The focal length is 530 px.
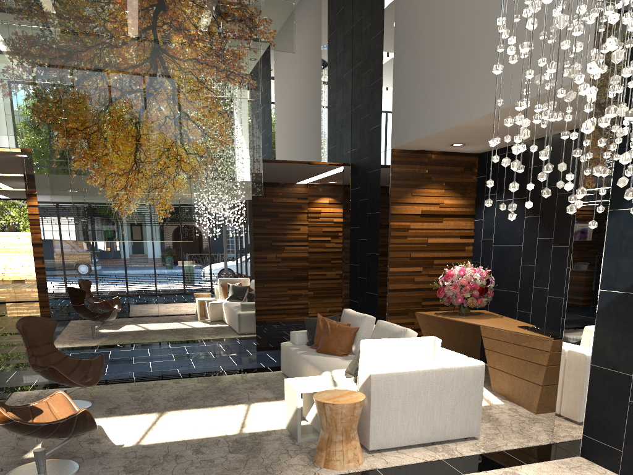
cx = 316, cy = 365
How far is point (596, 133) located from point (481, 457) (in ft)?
8.23

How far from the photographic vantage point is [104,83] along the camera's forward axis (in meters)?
6.02

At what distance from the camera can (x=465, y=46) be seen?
518 cm

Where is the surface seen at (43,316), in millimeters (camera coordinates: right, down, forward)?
(-5018, -905, 9800)

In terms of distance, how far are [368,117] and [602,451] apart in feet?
17.9

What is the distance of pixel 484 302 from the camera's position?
658cm

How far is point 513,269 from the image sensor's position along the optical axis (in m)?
6.69

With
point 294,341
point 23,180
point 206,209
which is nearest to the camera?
point 294,341

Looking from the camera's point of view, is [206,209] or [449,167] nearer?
[449,167]

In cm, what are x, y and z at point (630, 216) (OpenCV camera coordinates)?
(212, -101, 360)

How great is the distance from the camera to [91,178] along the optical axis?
6.19 metres

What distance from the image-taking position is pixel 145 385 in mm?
6264

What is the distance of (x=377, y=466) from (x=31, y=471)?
255 cm

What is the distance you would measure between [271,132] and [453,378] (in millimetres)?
5058

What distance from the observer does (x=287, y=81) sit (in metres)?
7.51

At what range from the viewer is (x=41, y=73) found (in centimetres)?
582

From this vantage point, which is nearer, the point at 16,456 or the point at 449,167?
the point at 16,456

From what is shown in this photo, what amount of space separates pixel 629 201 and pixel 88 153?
5525 millimetres

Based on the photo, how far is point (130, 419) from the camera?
508 cm

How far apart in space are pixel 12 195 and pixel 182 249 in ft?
28.5

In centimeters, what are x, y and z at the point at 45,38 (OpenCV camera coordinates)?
(-293, -354, 576)

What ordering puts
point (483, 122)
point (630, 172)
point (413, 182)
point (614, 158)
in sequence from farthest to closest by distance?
point (413, 182)
point (483, 122)
point (614, 158)
point (630, 172)

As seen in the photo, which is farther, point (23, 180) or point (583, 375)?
point (23, 180)
